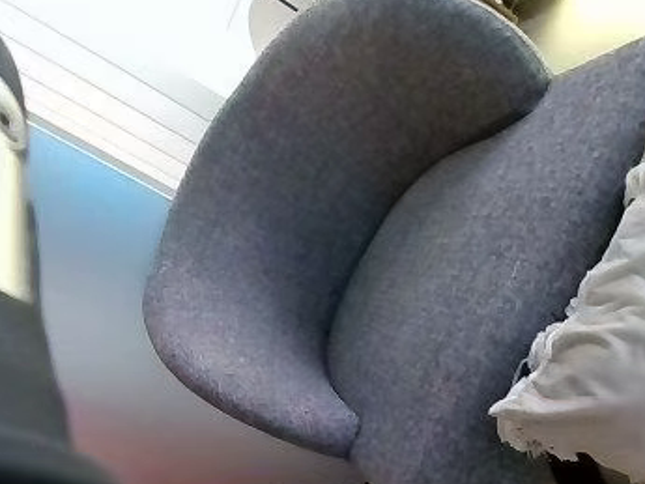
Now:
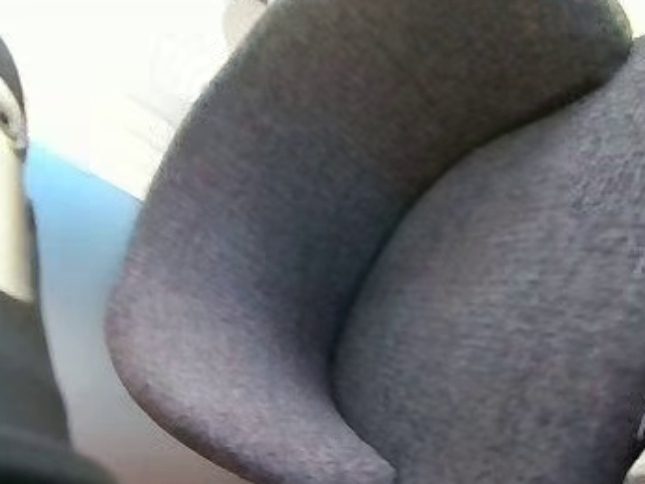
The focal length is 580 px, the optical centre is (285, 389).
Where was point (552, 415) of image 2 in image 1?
[452, 374]
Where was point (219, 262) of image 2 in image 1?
[234, 253]
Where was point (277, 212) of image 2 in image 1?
[282, 210]
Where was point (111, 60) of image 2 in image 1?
[148, 66]
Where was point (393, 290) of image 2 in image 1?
[372, 277]
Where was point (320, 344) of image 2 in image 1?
[317, 321]
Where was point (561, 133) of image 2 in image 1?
[491, 156]
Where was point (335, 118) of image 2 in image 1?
[327, 134]
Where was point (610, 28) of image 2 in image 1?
[526, 74]
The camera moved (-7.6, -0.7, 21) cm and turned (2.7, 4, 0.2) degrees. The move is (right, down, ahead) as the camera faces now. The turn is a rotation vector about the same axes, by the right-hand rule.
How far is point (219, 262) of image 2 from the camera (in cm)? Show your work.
Same point in image 1: (234, 253)
Lens distortion: small
Corrected for the turn = (234, 253) rotated by (-2.7, -4, -0.2) degrees = (193, 281)
Disparity in x = 193 - 219 = -26 px
Pixels from centre = 193 - 285 = -92 px
Depth = (focal length · move right - pixels from centre · move ahead) / disparity = (580 · (-7.6) - (-92) · 21) / (-26) = (-4408 - (-1932)) / (-26) = -2476 / (-26) = 95.2 cm
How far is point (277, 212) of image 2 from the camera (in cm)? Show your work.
Same point in image 1: (282, 210)
Lens distortion: small
Corrected for the turn = (282, 210) rotated by (-2.7, -4, -0.2) degrees = (241, 239)
Disparity in x = 241 - 277 = -36 px
Pixels from centre = 241 - 285 = -44 px
Depth = (focal length · move right - pixels from centre · move ahead) / disparity = (580 · (-7.6) - (-44) · 21) / (-36) = (-4408 - (-924)) / (-36) = -3484 / (-36) = 96.8 cm
